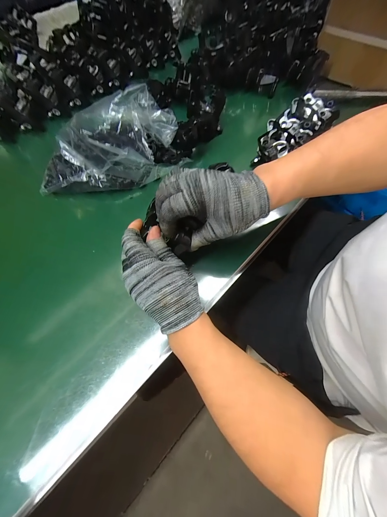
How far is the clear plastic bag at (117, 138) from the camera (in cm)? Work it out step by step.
Edge pixels: (40, 190), (178, 127)
Physical span ≈ 26.2 cm
Apparent span = sqrt((178 - 40)^2 + (190 - 127)^2) = 152 px
Focal length ≈ 200 px
Distance = focal length * physical span / apparent span = 200 * 26.2 / 152 = 34.5 cm
